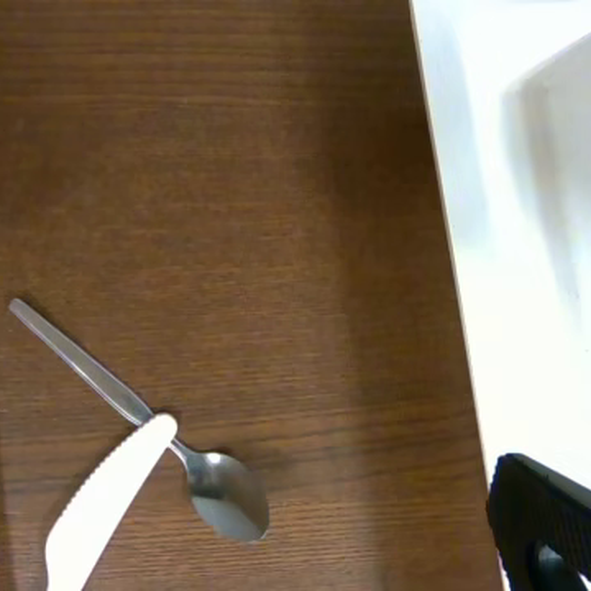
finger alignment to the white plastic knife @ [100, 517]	5.7 cm left, 10.5 cm down
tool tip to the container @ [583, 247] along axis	14.9 cm
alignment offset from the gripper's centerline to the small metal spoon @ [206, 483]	1.4 cm left, 9.3 cm down
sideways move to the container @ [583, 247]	15.1 cm right
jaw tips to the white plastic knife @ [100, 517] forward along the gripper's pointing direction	8.5 cm
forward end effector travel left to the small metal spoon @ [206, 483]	9.3 cm
